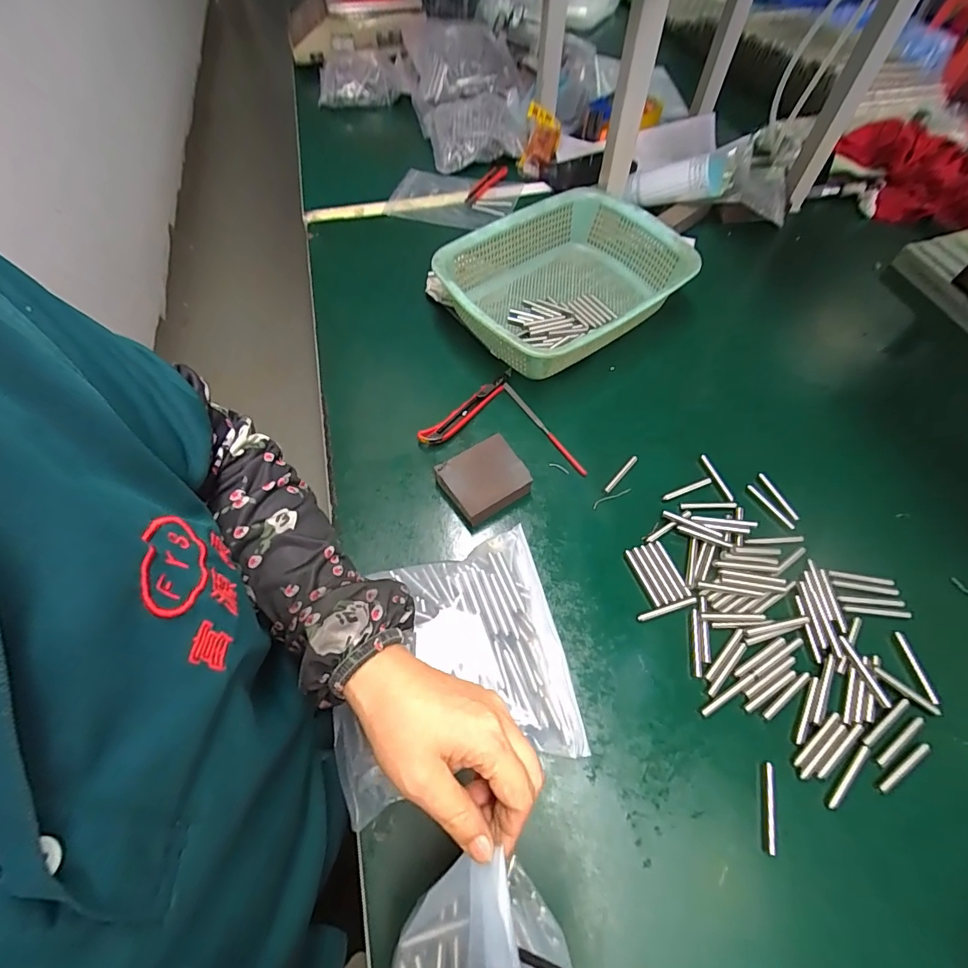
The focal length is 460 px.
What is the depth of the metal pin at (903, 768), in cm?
36.2
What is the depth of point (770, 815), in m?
0.35
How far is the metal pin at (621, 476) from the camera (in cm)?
49.8
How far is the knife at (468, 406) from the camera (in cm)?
53.5
